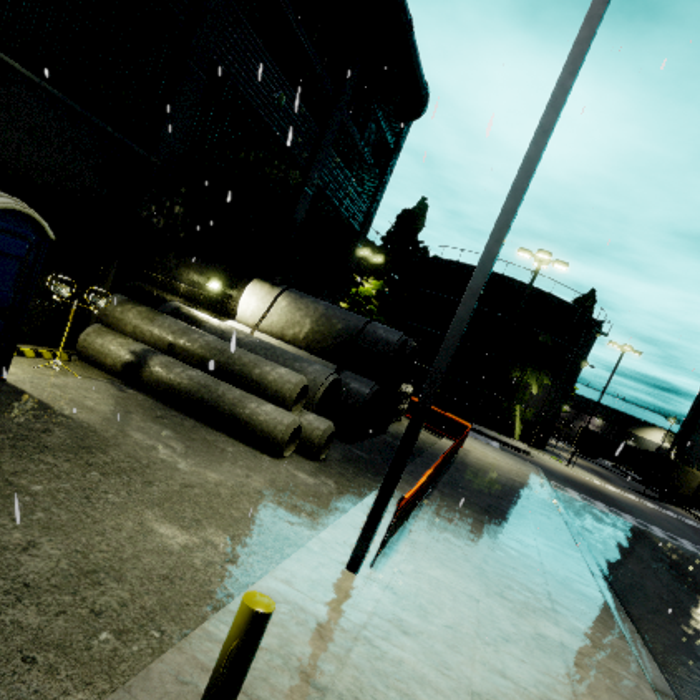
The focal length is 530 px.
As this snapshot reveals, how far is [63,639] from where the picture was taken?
12.6 feet

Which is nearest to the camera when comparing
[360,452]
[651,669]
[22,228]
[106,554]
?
[106,554]

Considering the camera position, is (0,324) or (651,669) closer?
(651,669)

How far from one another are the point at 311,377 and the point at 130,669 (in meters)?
10.2

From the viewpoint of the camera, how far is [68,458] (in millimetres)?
7107

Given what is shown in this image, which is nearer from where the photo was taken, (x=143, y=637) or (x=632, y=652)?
(x=143, y=637)

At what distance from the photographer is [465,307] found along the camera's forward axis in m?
6.68

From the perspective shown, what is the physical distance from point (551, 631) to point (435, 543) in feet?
8.00

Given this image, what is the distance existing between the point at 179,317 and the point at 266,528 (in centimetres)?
912

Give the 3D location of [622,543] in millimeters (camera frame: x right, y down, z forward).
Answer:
(9800, 7028, 18635)

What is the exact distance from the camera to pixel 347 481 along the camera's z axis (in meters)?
11.6

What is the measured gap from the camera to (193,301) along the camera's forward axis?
57.3 ft

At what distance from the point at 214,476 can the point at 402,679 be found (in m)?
4.83

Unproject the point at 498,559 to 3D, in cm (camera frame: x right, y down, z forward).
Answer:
(285, 408, 988)

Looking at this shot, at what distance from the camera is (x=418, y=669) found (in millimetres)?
5120

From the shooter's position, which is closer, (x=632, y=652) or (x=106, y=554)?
(x=106, y=554)

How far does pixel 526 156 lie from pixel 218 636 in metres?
6.19

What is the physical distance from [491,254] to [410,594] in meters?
4.50

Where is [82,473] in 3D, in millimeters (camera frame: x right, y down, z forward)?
(-3572, 1666, 6814)

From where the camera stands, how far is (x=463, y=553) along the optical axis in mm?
9430

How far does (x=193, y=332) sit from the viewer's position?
1268cm

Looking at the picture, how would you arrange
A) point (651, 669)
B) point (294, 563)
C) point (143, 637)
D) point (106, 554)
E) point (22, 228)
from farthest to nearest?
point (22, 228)
point (651, 669)
point (294, 563)
point (106, 554)
point (143, 637)

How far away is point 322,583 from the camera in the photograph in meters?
6.14
